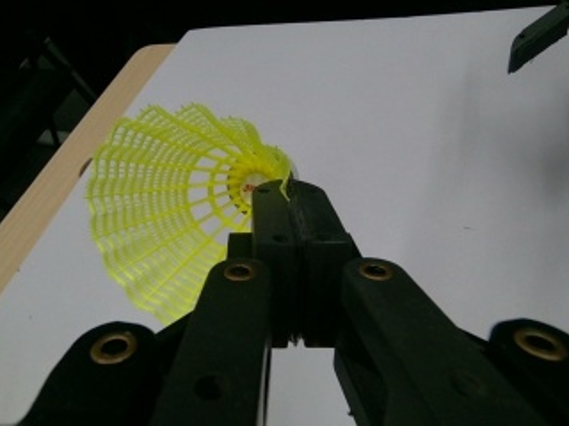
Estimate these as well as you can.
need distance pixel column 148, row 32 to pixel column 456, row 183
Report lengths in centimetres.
135.0 cm
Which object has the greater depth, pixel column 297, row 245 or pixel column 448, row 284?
pixel column 448, row 284
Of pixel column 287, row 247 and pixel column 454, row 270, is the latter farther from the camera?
yes
